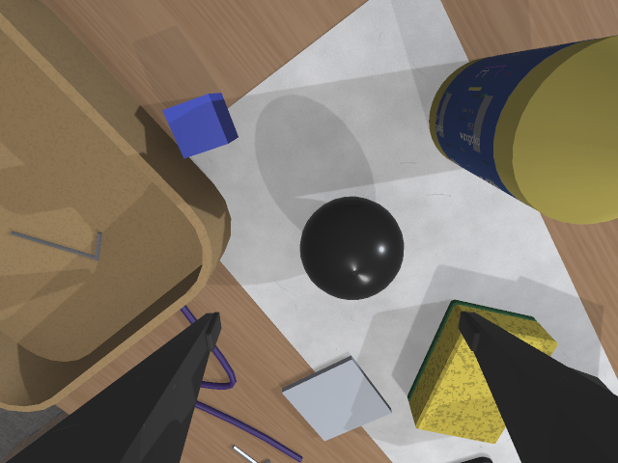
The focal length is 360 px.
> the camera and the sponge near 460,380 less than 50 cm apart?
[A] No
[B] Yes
[B] Yes
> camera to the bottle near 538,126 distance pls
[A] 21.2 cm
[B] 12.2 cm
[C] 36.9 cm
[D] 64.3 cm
[B] 12.2 cm
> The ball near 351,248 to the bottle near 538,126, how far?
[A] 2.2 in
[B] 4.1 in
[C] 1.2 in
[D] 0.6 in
[B] 4.1 in
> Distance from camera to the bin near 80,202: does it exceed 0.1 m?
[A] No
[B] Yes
[B] Yes
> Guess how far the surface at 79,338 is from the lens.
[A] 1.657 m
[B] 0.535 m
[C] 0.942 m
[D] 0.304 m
[D] 0.304 m
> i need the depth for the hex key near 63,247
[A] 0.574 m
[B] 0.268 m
[B] 0.268 m
